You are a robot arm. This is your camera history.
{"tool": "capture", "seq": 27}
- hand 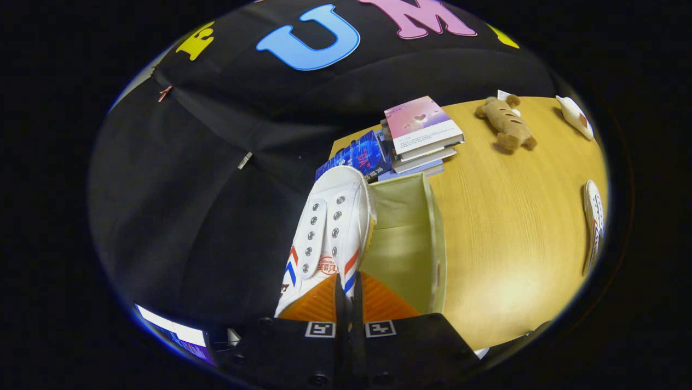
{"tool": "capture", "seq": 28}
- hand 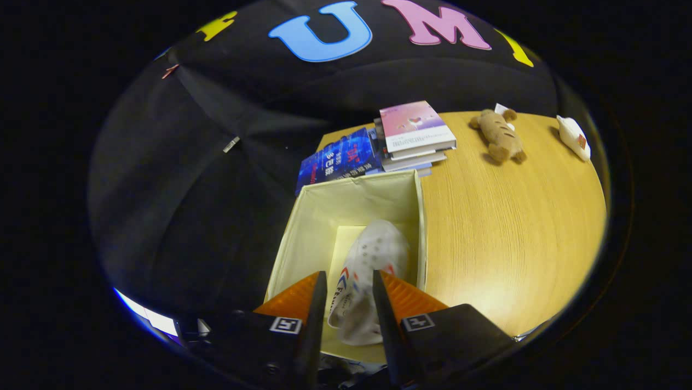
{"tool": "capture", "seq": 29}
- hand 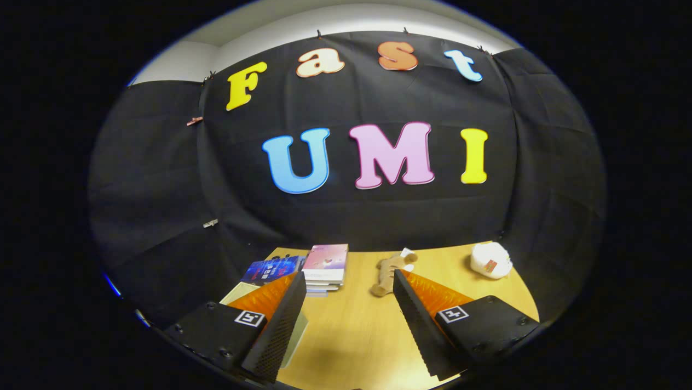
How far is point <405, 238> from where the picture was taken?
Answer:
I'd estimate 0.832 meters.
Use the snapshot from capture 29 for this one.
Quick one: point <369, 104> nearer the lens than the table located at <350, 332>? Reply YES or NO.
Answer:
NO
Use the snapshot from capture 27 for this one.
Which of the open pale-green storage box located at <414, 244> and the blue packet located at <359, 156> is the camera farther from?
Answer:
Probably the blue packet.
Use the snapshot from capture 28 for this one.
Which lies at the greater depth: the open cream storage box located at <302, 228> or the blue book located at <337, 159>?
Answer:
The blue book is the farther one.
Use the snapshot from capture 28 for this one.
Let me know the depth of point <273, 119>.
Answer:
Point <273, 119> sits about 0.738 meters away.
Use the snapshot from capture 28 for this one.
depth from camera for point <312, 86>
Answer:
Roughly 0.573 meters from the viewpoint.
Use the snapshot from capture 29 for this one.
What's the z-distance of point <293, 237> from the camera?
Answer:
I'd say 0.932 meters.
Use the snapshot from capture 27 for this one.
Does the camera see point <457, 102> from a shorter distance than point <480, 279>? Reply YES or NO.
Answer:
NO
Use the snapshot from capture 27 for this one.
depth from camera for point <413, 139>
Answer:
Somewhere near 0.372 meters.
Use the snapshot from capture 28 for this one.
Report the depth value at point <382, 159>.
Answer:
Estimated at 0.412 meters.
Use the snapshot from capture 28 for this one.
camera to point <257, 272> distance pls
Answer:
It's roughly 0.762 meters from the lens.
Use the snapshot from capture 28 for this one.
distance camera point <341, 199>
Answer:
Estimated at 0.326 meters.
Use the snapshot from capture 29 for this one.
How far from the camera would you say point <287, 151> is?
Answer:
Close to 0.793 meters.
